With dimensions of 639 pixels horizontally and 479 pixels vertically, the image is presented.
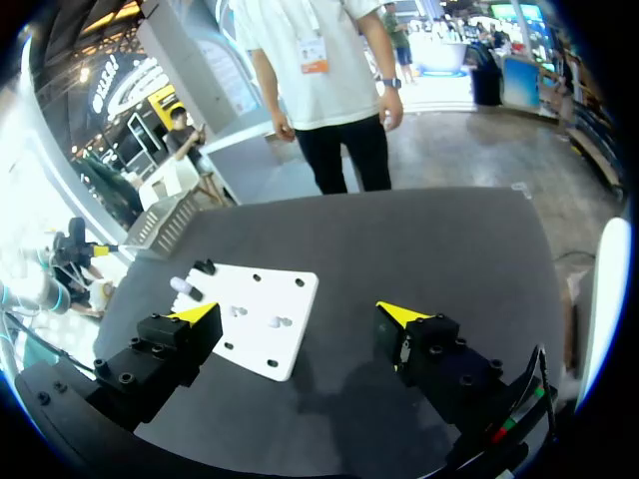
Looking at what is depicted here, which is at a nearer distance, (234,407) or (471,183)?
(234,407)

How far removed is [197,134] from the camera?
5.713 feet

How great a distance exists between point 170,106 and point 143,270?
19.123ft

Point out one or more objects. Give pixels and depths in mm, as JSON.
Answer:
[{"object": "board", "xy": [265, 294], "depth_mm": 310}]

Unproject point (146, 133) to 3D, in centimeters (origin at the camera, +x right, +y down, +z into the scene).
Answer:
(-448.5, -279.4, 412.2)

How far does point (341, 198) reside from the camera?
39.9 centimetres

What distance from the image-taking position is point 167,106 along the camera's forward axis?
395.1 cm

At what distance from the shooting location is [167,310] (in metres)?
0.374

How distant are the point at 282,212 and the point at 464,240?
34.7 centimetres

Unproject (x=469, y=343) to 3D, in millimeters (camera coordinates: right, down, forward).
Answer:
(182, 124, 159)

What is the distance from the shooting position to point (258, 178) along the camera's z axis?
199.1 cm

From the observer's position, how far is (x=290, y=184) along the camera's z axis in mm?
1875

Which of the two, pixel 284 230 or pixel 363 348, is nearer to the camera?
pixel 363 348

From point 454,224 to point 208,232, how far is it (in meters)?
0.539

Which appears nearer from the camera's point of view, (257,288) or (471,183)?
(257,288)

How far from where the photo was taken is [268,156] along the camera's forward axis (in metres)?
2.119

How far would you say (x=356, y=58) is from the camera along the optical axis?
1.611 ft

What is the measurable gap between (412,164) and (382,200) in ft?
4.656
